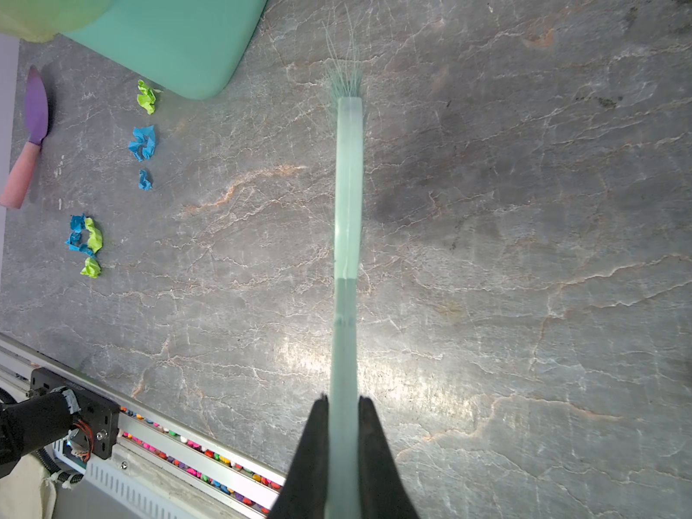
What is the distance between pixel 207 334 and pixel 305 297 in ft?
0.46

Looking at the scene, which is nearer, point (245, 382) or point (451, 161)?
point (451, 161)

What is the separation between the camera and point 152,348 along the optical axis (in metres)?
0.38

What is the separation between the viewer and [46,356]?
1.545ft

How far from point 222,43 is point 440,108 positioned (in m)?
0.23

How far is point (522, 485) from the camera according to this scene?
0.23m

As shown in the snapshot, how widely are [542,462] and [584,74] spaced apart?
0.28m

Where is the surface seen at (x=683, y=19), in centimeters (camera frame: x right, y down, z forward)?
(22.9, -15.3, 19.7)

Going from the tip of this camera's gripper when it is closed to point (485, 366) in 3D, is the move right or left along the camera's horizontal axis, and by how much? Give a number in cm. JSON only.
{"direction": "right", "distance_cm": 11.6}

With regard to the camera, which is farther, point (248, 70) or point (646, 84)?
point (248, 70)

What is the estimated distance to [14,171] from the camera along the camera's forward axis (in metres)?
0.45

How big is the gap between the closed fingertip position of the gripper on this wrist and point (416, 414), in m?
0.20

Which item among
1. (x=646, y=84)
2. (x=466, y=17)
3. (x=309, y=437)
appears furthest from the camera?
(x=466, y=17)

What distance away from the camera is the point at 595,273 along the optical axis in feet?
0.71

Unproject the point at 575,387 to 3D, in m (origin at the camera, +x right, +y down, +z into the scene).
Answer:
(0.170, 0.089, 0.222)

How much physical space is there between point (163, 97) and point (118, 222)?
0.565 feet

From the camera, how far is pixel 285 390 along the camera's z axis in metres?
0.31

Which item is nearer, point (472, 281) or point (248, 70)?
point (472, 281)

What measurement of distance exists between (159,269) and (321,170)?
0.822 feet

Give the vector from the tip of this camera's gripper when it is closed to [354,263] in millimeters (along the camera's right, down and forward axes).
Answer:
(6, -46, 16)

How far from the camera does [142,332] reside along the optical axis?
0.38 metres

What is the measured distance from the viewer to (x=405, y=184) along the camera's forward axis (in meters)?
0.26

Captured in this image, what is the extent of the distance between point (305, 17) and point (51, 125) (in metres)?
0.47

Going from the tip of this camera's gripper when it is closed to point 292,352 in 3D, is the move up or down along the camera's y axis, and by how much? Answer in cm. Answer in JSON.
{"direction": "down", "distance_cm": 4.2}

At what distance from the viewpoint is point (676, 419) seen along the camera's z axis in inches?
8.00

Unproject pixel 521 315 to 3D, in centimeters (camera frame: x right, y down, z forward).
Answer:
(13.8, 4.1, 23.3)

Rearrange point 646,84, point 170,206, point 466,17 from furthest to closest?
point 170,206 > point 466,17 > point 646,84
